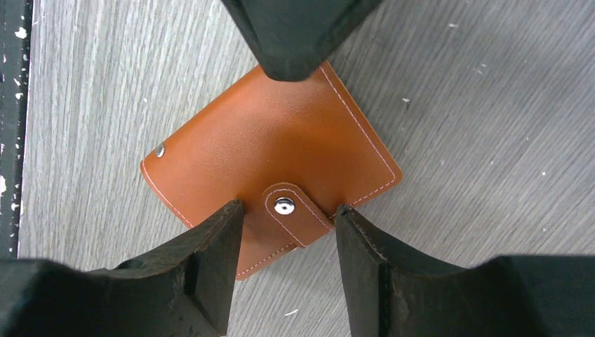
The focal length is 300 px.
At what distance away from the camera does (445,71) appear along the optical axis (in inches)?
5.23

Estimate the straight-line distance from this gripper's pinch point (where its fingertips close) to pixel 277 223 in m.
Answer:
0.009

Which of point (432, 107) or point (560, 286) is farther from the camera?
point (432, 107)

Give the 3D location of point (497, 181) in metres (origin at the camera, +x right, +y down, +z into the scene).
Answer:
(0.101, 0.005, 0.150)

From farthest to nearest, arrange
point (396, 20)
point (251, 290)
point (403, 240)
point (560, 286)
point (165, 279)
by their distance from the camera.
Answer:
point (251, 290), point (403, 240), point (396, 20), point (165, 279), point (560, 286)

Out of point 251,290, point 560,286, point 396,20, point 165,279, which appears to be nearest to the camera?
point 560,286

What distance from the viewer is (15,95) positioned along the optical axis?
0.152 m

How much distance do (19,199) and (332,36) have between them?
208 mm

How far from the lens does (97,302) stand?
0.044m

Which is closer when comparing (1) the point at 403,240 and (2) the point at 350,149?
(2) the point at 350,149

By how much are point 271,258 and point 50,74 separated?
0.467ft

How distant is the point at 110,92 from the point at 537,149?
20.8 centimetres

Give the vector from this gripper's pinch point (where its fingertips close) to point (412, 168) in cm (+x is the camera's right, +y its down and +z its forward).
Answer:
(6.2, -2.0, 0.1)

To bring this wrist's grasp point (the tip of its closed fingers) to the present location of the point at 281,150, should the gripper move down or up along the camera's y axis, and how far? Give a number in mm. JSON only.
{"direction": "up", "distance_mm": 28}

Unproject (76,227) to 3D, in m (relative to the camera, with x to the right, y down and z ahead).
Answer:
(-0.131, 0.033, 0.181)

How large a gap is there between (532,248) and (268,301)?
0.503ft

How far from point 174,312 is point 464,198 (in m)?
0.146

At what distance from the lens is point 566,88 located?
131mm

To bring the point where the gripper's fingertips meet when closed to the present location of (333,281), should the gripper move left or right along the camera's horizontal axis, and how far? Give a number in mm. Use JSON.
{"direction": "right", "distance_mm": 27}

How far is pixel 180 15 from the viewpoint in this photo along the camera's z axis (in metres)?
0.133

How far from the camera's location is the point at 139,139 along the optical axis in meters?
0.156

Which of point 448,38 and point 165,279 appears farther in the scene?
point 448,38

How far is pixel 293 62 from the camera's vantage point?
0.249 feet

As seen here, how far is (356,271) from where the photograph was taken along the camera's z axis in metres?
0.095

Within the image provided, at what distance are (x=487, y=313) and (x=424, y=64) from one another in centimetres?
11.9

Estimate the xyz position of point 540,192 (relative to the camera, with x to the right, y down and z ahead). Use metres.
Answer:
(0.123, 0.010, 0.150)

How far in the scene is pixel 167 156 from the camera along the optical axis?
0.143m
